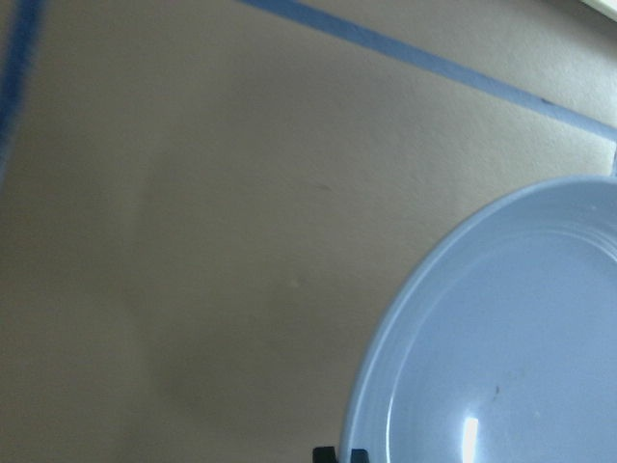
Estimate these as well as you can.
**Question:** Which of point (482, 111) or point (84, 395) is the shorter distance from the camera?
A) point (84, 395)
B) point (482, 111)
**Answer:** A

**Question:** how far point (482, 111) from point (172, 393)
A) 16.8 centimeters
B) 11.6 centimeters
C) 8.0 centimeters
D) 24.2 centimeters
**Answer:** D

**Question:** point (50, 120) further than 7 centimeters from cam
A) Yes
B) No
**Answer:** A

**Question:** If I'm looking through this camera, how far away is point (172, 393)?
A) 10.7 centimeters
B) 86.6 centimeters
C) 43.1 centimeters
D) 21.5 centimeters
**Answer:** D

